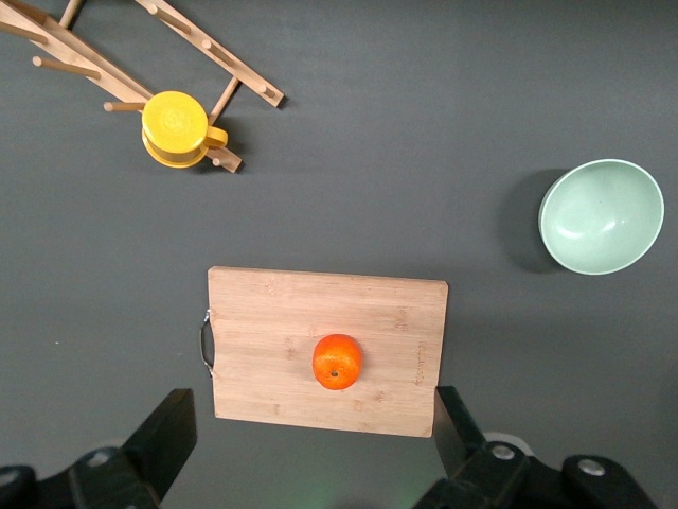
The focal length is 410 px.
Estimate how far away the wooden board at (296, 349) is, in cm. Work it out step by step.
Physical size ≈ 32.4 cm
Edge pixels: (216, 344), (440, 359)
Apparent size = √((440 − 216)² + (359 − 344)²) = 225 px
Distance = focal length × physical size / apparent size = 410 × 32.4 / 225 = 59.0 cm
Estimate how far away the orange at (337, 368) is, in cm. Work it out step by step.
Physical size ≈ 7.2 cm
Edge pixels: (337, 334), (337, 389)
Apparent size = 389 − 334 = 55 px
Distance = focal length × physical size / apparent size = 410 × 7.2 / 55 = 53.7 cm
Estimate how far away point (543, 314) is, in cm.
55.8
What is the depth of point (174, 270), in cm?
59.0
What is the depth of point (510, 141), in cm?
51.1
